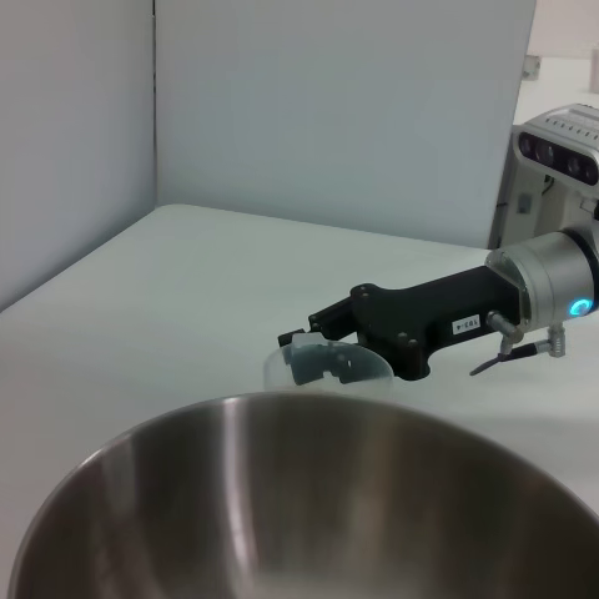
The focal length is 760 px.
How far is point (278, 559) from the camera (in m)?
0.373
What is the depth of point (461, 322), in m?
0.458
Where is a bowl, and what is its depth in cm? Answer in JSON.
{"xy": [261, 496], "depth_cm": 37.0}
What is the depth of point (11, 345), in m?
0.586
